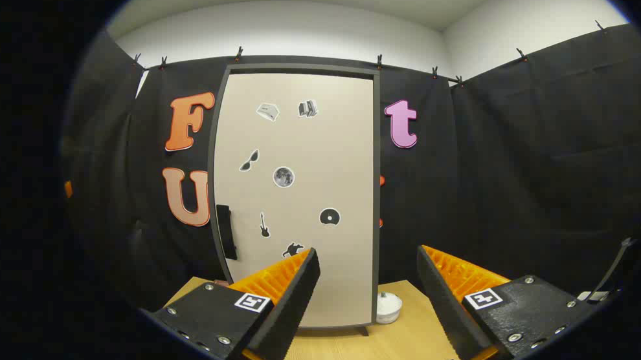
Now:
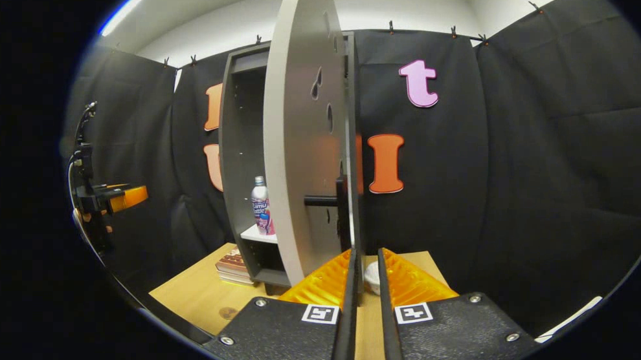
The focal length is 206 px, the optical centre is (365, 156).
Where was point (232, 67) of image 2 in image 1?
moved
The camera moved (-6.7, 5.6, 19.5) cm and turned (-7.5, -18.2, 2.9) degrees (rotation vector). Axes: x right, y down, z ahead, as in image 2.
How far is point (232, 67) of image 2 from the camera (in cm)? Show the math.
In image 1: it moved, so can't triangulate
Estimated depth ≈ 13.2 cm
